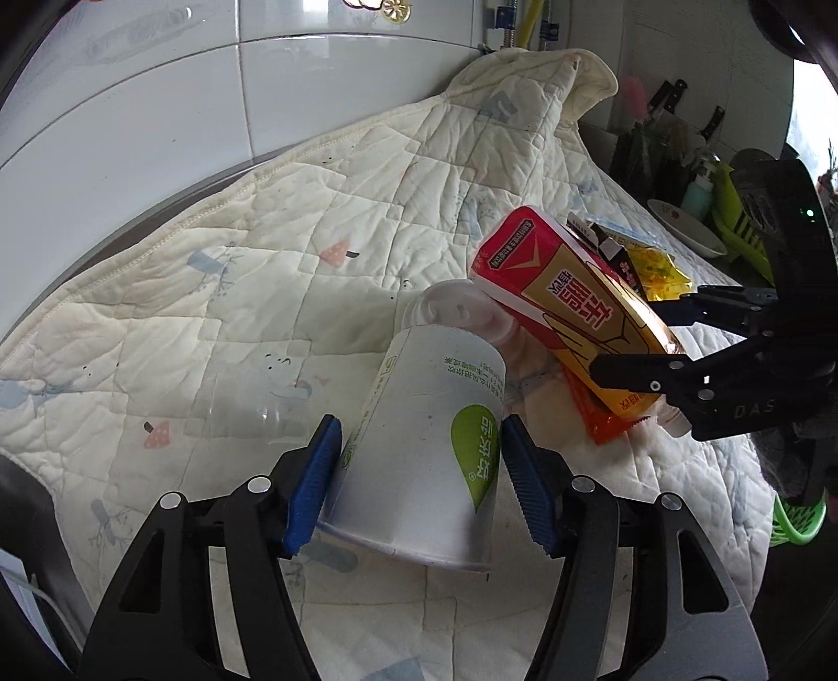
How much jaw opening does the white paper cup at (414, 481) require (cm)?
The width of the white paper cup at (414, 481) is 4.8 cm.

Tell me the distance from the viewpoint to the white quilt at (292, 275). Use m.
The white quilt at (292, 275) has a depth from the camera of 0.249 m.

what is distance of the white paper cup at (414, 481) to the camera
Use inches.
The distance between the lens and the white paper cup at (414, 481) is 3.3 in.

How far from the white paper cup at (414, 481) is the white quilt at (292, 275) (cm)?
The distance of the white quilt at (292, 275) from the white paper cup at (414, 481) is about 21.7 cm.

